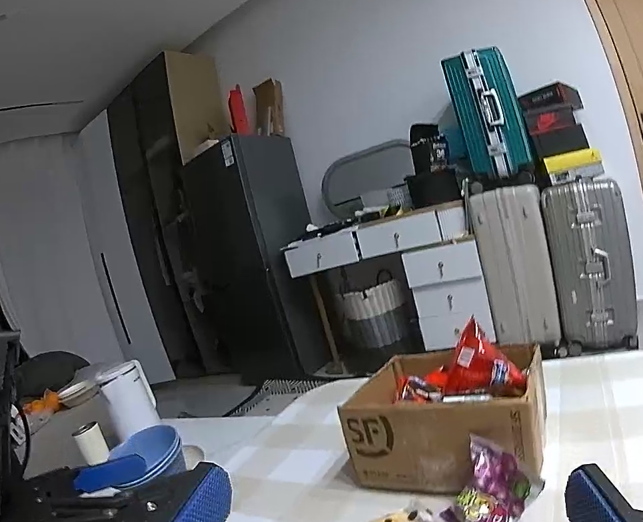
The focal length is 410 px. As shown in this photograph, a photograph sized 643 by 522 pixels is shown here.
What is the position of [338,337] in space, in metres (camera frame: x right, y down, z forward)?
(0.103, 0.469, 2.450)

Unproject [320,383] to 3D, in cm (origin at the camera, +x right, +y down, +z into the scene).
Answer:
(-1.3, 71.8, 233.4)

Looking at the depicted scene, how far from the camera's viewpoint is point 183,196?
273.5 centimetres

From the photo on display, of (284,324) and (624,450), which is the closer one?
(624,450)

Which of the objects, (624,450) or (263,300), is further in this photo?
(263,300)

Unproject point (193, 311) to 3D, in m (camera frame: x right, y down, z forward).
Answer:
(-0.948, 0.339, 2.900)

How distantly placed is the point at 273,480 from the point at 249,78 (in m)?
2.895

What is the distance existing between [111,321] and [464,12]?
3.661 m

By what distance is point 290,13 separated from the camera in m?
2.573

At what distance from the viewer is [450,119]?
220.3 centimetres

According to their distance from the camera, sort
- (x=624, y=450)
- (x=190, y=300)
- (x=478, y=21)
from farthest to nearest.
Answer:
(x=190, y=300) > (x=478, y=21) > (x=624, y=450)

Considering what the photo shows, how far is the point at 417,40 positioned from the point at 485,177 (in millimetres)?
1082

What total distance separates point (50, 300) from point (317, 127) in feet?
8.660

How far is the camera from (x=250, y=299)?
98.11 inches

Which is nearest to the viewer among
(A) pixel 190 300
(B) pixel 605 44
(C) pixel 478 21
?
(B) pixel 605 44

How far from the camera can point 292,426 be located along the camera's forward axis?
674 mm

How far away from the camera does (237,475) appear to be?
550mm

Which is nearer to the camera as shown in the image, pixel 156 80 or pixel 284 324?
pixel 284 324

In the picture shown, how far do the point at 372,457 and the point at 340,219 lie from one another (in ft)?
7.153

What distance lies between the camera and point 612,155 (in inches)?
69.99

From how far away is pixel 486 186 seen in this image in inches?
71.42

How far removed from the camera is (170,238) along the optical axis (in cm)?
288.3

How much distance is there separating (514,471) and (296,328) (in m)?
2.154
